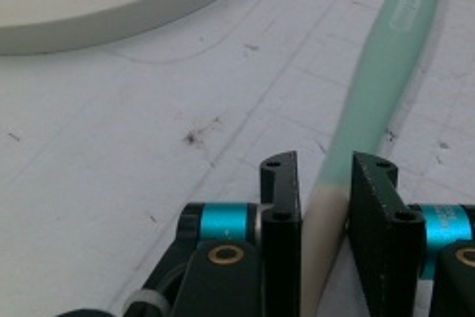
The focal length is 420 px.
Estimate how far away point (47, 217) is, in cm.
11.6
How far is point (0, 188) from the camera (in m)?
0.12
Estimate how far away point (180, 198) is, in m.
0.12
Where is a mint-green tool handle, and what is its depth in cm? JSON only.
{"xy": [392, 49], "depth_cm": 13.6}
